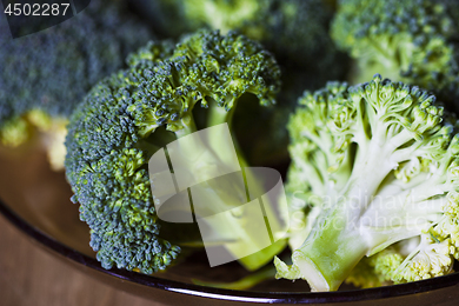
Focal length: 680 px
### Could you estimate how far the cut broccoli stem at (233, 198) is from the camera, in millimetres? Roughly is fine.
183 millimetres or so.

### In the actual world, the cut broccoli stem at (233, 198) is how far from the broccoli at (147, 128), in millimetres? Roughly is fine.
Approximately 30 millimetres.

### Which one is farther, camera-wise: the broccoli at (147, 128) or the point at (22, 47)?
The point at (22, 47) is the more distant one.

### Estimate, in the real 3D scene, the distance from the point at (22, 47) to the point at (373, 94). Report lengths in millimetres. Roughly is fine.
Close to 115 millimetres.

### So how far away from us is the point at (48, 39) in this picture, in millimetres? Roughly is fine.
I'd say 216 millimetres.

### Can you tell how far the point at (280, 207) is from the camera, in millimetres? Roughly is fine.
Approximately 190 millimetres.

